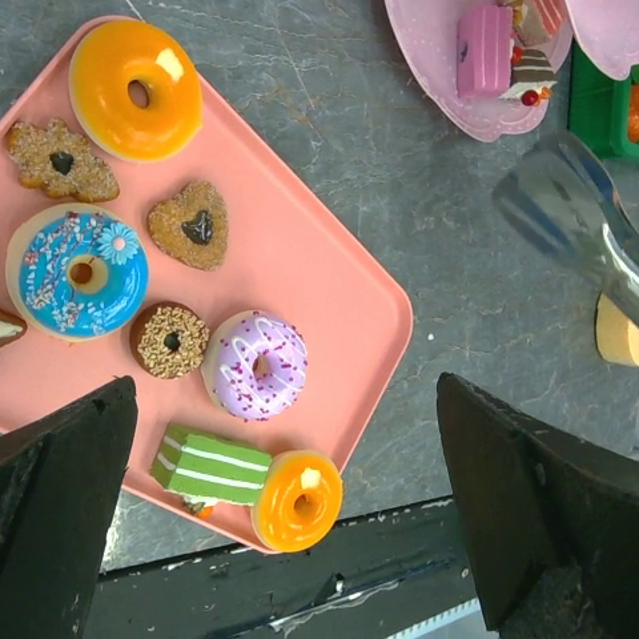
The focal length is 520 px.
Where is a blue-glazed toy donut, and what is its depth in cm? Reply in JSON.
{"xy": [75, 260], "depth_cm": 26.1}
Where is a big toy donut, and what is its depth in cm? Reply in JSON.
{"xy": [121, 53], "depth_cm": 25.2}
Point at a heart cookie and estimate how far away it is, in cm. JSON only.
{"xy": [187, 225], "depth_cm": 30.4}
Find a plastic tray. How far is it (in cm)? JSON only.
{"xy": [293, 265], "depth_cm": 36.3}
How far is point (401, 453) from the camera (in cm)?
45.1
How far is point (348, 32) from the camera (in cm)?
37.5
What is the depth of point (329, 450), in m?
0.399
